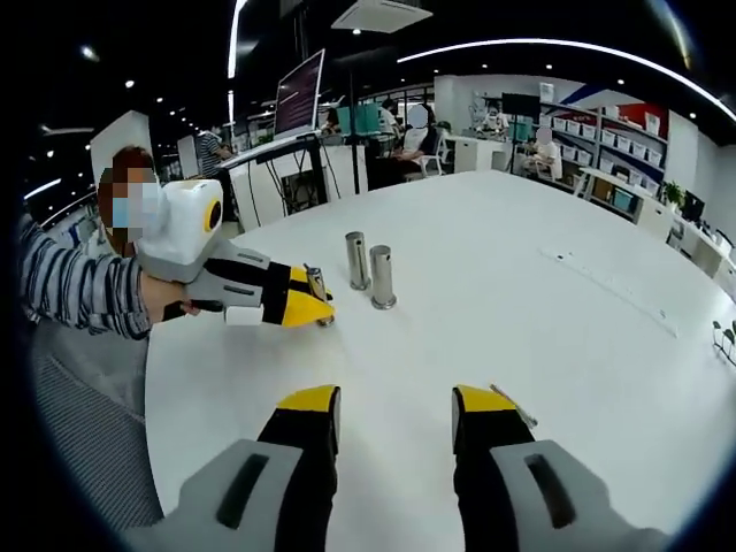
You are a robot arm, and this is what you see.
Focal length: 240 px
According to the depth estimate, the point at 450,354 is 201 mm from the camera.
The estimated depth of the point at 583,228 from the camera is 422 mm.
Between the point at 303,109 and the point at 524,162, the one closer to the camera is the point at 303,109.
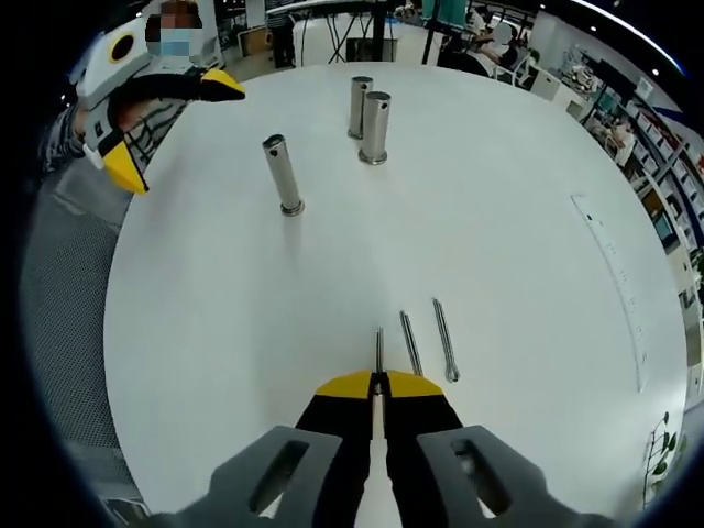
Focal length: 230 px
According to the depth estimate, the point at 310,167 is 190 mm from the camera.
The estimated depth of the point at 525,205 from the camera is 191 mm.
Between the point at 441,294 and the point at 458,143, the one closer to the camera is the point at 441,294.
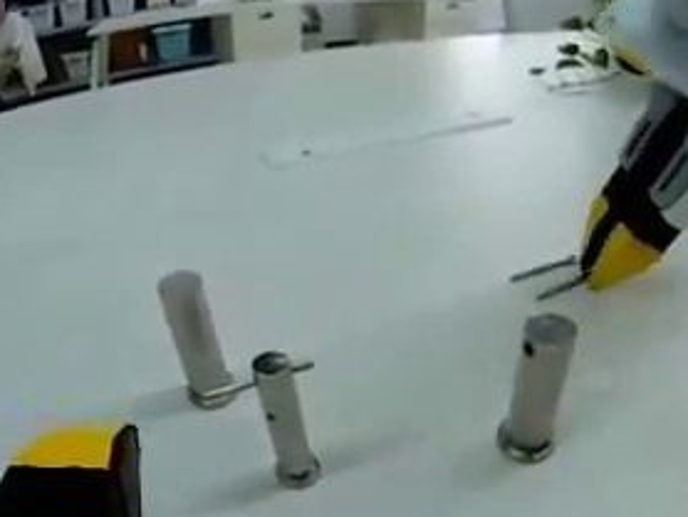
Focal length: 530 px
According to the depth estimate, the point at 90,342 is 282 mm from the camera.
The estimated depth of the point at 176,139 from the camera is 592 mm.
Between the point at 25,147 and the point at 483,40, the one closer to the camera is the point at 25,147.
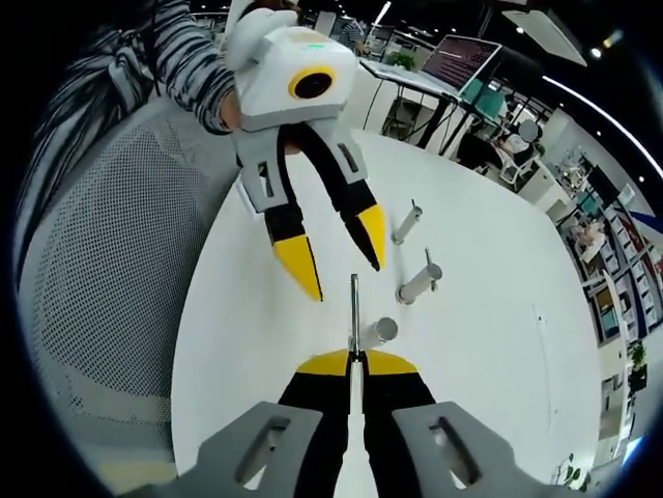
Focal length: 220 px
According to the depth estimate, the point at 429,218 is 359 mm from the camera.
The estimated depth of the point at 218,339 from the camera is 173 mm.
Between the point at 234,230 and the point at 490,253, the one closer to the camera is the point at 234,230.
